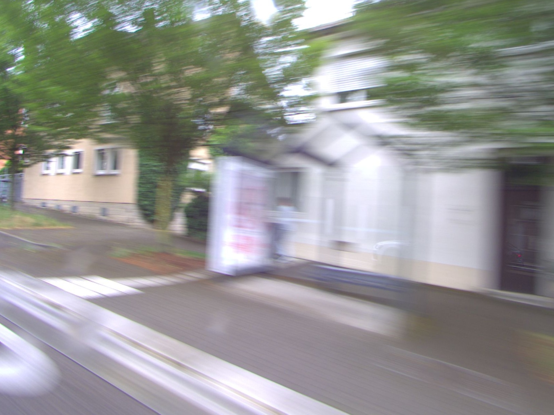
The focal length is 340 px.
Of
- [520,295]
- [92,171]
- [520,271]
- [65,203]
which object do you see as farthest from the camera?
[65,203]

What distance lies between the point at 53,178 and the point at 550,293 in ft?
68.3

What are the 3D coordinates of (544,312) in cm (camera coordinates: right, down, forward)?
(503, 191, 626)

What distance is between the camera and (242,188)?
6386 mm

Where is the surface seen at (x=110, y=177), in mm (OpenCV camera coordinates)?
(-7265, -1244, 15146)

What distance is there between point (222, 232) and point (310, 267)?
3.50 m

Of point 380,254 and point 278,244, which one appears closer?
point 278,244

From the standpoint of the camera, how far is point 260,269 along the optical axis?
703 cm

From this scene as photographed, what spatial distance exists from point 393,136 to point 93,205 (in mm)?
15255

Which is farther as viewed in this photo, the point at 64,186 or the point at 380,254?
the point at 64,186

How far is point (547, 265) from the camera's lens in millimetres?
6830

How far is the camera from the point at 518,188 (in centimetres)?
718

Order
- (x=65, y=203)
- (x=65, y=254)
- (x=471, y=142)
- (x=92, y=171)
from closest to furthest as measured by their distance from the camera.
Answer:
(x=471, y=142), (x=65, y=254), (x=92, y=171), (x=65, y=203)

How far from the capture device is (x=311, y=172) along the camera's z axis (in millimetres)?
9832

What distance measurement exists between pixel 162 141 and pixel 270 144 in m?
2.84

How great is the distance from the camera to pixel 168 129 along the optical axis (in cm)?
703

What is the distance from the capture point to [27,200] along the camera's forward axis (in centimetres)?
1970

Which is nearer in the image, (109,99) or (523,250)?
(109,99)

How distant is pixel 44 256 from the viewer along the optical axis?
6.98 metres

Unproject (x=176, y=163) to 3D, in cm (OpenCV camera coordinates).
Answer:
(-229, -97, 789)

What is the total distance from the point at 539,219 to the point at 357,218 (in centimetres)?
389

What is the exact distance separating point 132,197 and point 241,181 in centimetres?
946

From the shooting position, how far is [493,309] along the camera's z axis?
631cm
